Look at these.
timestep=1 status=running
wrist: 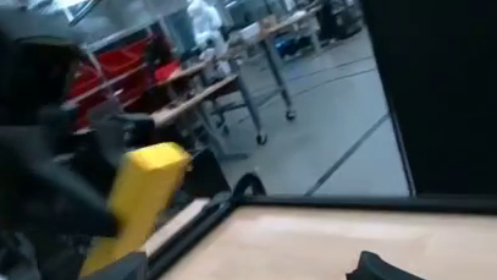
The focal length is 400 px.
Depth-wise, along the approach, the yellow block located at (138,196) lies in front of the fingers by 84 millimeters.
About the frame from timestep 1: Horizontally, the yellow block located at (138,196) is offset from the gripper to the left.
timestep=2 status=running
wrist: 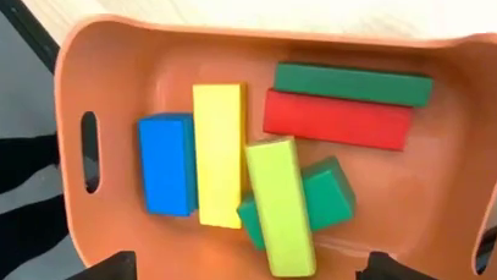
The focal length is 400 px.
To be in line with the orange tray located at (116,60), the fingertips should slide 64 millimeters to the left.
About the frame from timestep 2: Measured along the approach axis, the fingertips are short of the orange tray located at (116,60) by 129 millimeters.
